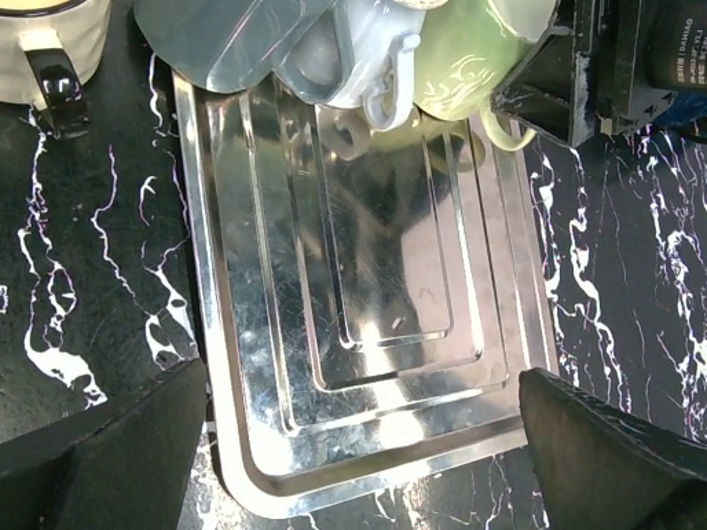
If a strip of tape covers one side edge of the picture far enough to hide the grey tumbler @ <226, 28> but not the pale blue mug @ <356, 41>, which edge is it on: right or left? Left.
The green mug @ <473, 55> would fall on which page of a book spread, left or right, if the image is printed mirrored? Left.
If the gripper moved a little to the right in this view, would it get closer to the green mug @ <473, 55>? Yes.
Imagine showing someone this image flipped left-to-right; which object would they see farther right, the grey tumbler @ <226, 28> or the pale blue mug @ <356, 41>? The grey tumbler.
